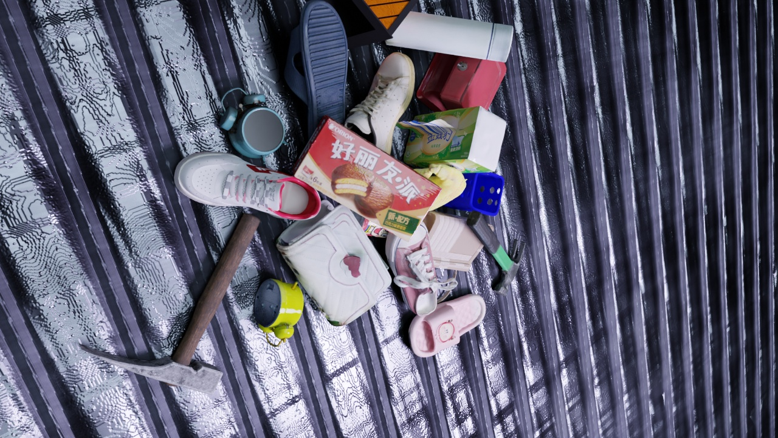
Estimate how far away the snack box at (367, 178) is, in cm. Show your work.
Edge pixels: (308, 143), (425, 214)
True span across the line of sight: about 23.6 cm
Span in the image = sqrt((425 - 308)^2 + (214 - 143)^2) = 137 px
Focal length: about 560 px
Depth = focal length * true span / span in the image = 560 * 23.6 / 137 = 96.5 cm
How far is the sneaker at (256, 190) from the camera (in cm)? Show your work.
Edge pixels: (174, 171), (320, 197)
True span across the line of sight: about 23.8 cm
Span in the image = sqrt((320 - 174)^2 + (197 - 171)^2) = 148 px
Depth = focal length * true span / span in the image = 560 * 23.8 / 148 = 90.1 cm
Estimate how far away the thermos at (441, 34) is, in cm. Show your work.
Edge pixels: (395, 29), (511, 45)
True span across the line of sight: about 21.5 cm
Span in the image = sqrt((511 - 395)^2 + (45 - 29)^2) = 117 px
Depth = focal length * true span / span in the image = 560 * 21.5 / 117 = 102.9 cm
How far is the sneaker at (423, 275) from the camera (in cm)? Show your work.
Edge pixels: (390, 233), (433, 310)
True span across the line of sight: about 17.3 cm
Span in the image = sqrt((433 - 390)^2 + (310 - 233)^2) = 88 px
Depth = focal length * true span / span in the image = 560 * 17.3 / 88 = 110.1 cm
